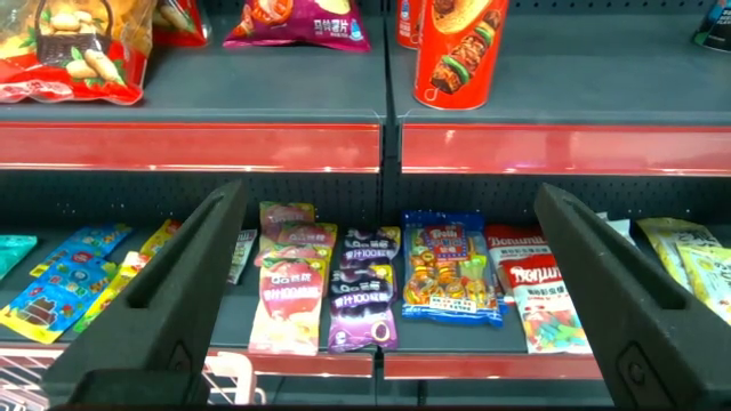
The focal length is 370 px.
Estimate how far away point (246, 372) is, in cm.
35.6
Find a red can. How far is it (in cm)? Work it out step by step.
Position in the image: (463, 22)
Opposite edges: (420, 47), (496, 57)
Span in pixels = √((496 - 420)² + (57 - 47)²) = 77 px
Real span ≈ 6.0 cm
Depth = focal length · real span / span in pixels = 370 · 6.0 / 77 = 28.8 cm
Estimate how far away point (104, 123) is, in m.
0.308
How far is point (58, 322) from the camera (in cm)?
64.2
